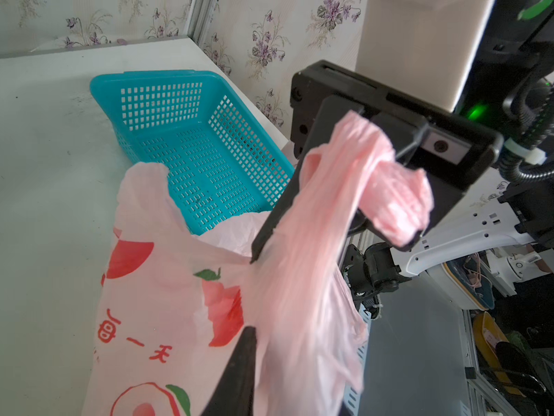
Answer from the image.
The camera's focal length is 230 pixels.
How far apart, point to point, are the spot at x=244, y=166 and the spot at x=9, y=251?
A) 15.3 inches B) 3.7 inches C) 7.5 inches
A
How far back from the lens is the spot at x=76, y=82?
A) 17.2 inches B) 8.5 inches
A
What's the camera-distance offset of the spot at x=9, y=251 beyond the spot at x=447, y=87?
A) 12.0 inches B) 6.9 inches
B
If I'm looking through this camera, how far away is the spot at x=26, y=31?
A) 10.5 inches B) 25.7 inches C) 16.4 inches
C
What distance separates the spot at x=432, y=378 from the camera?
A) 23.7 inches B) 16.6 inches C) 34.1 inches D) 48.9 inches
A
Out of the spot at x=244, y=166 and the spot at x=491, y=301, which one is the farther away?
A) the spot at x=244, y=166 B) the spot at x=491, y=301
B
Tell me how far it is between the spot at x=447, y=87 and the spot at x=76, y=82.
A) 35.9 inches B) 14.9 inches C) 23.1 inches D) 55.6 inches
C
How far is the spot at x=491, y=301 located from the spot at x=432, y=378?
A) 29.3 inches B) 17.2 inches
B
